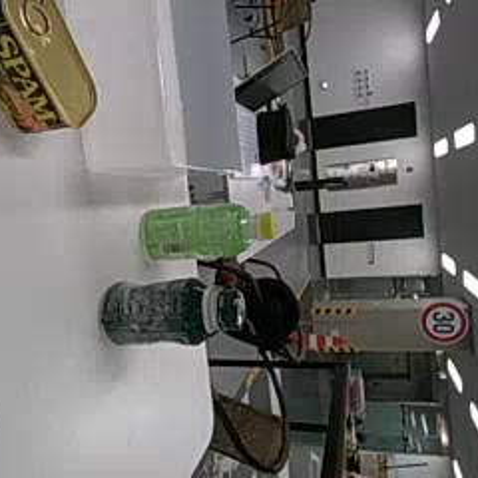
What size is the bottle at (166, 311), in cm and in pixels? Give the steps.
Real span ≈ 13.9 cm
Opposite edges: (100, 311), (243, 311)
Span in pixels = 243 − 100 = 143 px
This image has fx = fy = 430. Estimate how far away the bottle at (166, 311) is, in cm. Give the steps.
Distance = focal length × real span ÷ span in pixels = 430 × 13.9 ÷ 143 = 41.8 cm
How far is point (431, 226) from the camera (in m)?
7.643
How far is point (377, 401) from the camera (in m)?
8.724
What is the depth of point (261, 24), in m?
5.094
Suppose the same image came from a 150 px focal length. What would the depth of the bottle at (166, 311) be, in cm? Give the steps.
Distance = focal length × real span ÷ span in pixels = 150 × 13.9 ÷ 143 = 14.6 cm
